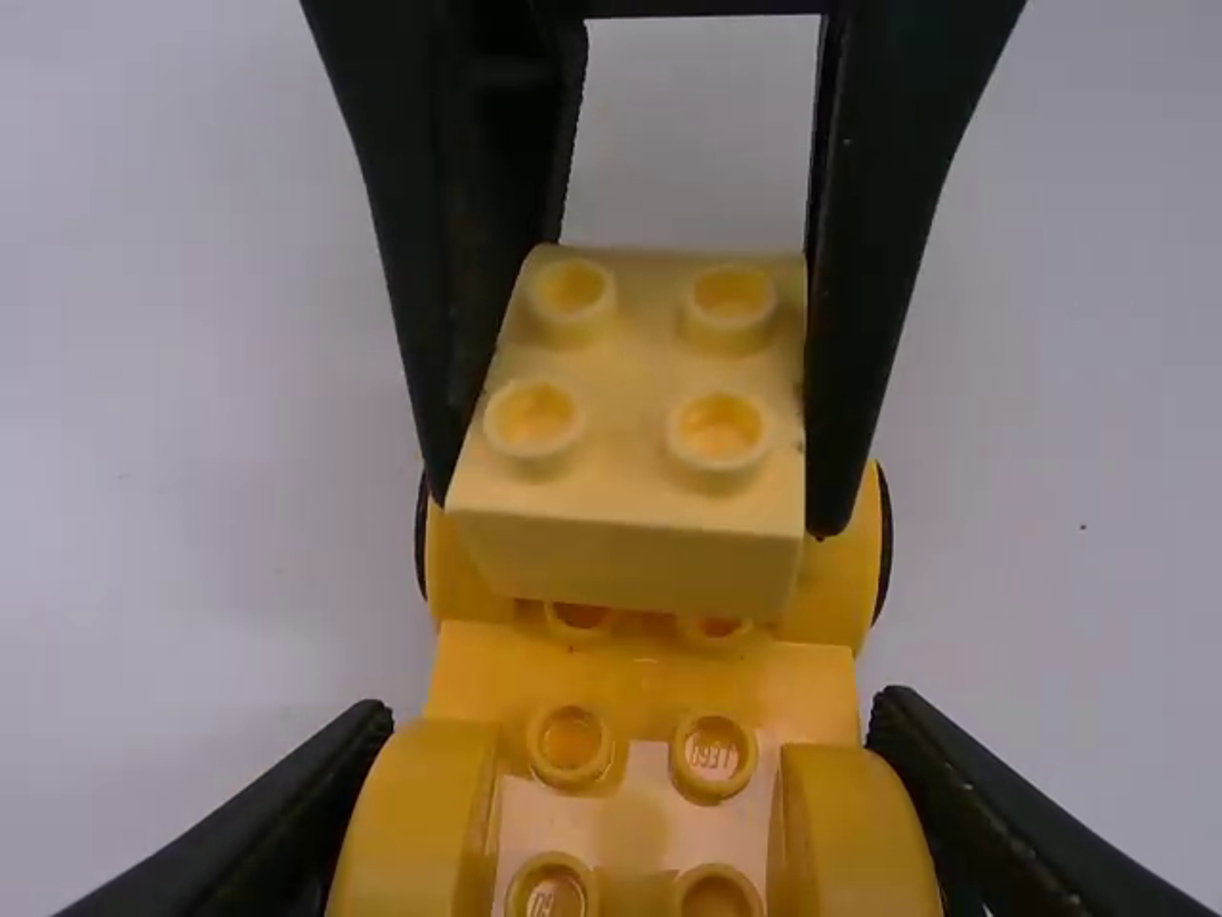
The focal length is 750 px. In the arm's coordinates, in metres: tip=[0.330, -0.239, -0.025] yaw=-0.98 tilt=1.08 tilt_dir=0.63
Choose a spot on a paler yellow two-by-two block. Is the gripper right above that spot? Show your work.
Paler yellow two-by-two block: at (629, 428)
Spot straight below the gripper: (631, 736)
Error right in the image ≈ 0.004 m
Error up in the image ≈ 0.018 m
Image right, in the arm's axes = (cos(yaw), sin(yaw)) = (cos(-0.98), sin(-0.98)) = (0.557, -0.830)
Image up, in the arm's axes = (-sin(yaw), cos(yaw)) = (0.830, 0.557)
Move = error right × image right + error up × image up = 0.004 × (0.557, -0.830) + 0.018 × (0.830, 0.557) = (0.017, 0.007) m
Target = tip + move = (0.330, -0.239) + (0.017, 0.007) = (0.347, -0.232) m
Length of the move = √(0.017² + 0.007²) = 0.018 m
Lined up (within 0.02 m)? 0.018 < 0.02, so yes
